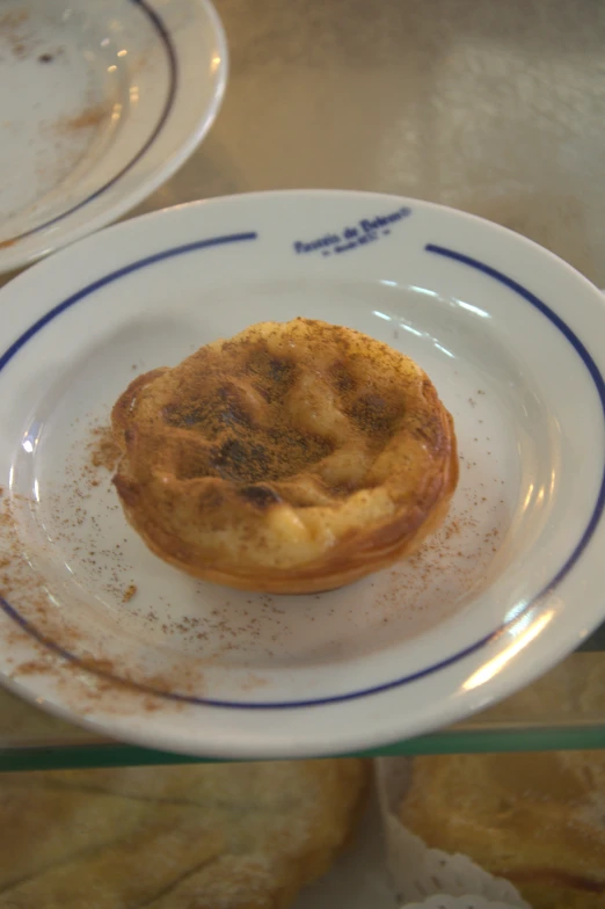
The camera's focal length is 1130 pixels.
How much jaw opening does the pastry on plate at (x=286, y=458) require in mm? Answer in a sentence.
It's about 76 mm across.
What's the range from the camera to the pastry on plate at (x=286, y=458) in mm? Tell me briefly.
About 258 mm from the camera.
